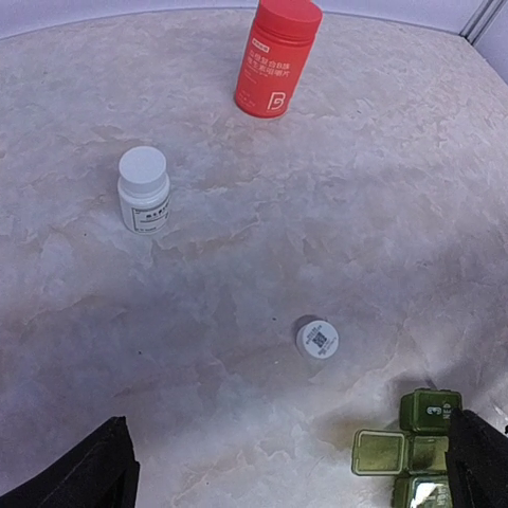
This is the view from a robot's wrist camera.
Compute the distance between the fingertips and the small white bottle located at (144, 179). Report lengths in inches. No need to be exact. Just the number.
6
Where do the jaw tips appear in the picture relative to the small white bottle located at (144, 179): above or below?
below
